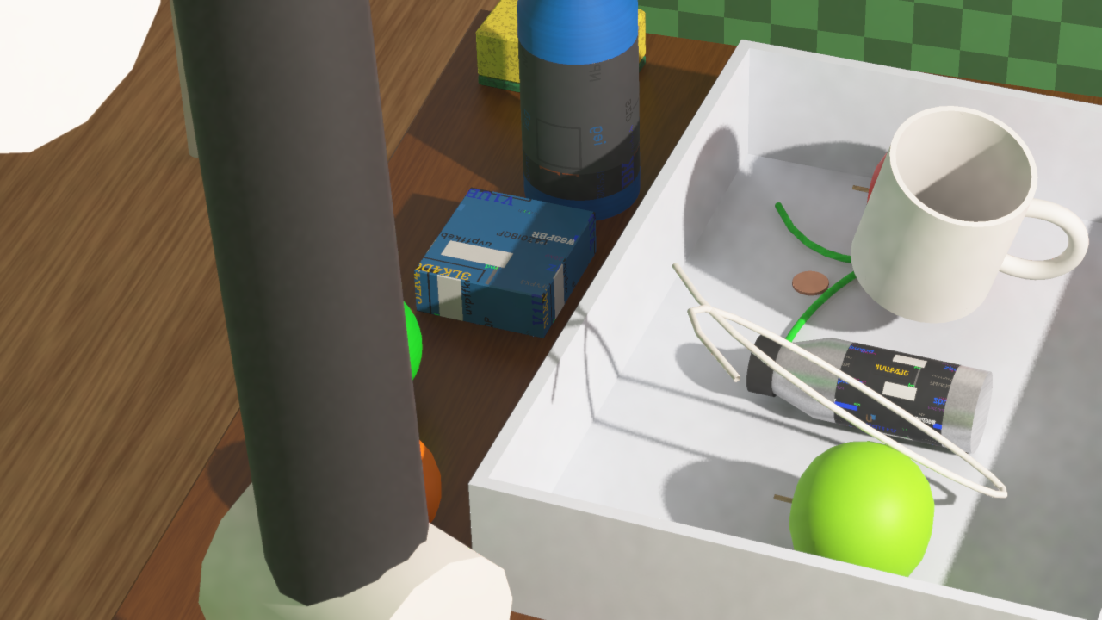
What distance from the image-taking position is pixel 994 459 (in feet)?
4.866

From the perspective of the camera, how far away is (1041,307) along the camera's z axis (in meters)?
1.579

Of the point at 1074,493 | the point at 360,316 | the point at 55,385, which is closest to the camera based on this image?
the point at 360,316

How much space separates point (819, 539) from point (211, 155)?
16.86 inches

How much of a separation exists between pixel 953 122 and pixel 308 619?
0.477 meters

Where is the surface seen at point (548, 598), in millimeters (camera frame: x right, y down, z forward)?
(-1, 136, 1396)

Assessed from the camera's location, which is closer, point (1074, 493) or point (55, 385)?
point (1074, 493)

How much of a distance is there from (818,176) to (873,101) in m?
0.060

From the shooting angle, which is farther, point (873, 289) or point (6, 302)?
point (6, 302)

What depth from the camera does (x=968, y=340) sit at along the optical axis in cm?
155.9

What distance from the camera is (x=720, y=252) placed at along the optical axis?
5.333 ft

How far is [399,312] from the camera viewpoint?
1126mm

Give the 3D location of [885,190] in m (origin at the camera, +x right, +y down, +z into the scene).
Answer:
(0.166, -0.059, 1.468)

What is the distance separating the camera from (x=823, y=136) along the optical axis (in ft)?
5.486

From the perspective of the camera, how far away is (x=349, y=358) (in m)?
1.111

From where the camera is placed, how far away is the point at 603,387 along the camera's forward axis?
1522mm

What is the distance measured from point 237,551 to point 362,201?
8.22 inches

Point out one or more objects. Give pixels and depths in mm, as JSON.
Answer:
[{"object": "coin", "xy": [810, 283], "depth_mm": 1598}, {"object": "bottle", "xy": [890, 376], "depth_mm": 1474}]
